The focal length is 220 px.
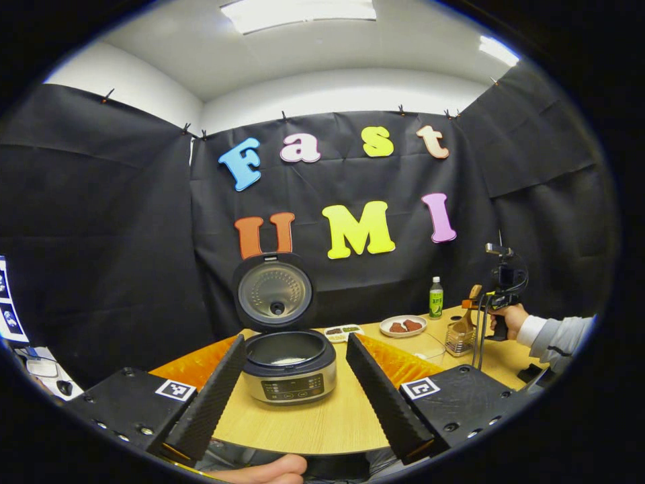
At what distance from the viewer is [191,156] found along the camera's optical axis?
1057mm

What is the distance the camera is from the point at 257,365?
14.04 inches

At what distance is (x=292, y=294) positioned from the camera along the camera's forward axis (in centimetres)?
53.1

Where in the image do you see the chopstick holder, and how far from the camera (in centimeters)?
[460,337], 44.1 centimeters

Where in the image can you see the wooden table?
(337, 420)

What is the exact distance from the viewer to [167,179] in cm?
85.0

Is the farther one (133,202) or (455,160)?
(455,160)

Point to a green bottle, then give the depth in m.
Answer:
(436,298), 0.778 m

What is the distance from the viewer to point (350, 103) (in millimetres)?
1293

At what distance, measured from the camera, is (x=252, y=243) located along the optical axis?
3.381ft

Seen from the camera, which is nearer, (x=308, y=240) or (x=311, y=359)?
(x=311, y=359)

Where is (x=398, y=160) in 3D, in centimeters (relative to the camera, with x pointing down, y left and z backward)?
(-52.1, -44.5, -108.6)

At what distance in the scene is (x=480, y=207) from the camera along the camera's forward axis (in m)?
1.00

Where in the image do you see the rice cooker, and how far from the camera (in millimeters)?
[289,368], 350 millimeters

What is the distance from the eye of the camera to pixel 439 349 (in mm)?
521

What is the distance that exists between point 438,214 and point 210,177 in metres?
1.29

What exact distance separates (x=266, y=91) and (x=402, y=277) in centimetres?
230.4

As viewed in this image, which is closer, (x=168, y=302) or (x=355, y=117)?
(x=168, y=302)

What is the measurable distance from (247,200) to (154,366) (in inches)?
42.53

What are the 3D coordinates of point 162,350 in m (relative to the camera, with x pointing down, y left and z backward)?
(0.565, 0.710, -0.638)

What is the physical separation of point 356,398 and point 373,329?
18.48 inches

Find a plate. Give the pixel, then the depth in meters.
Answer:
(403,326), 0.758 meters
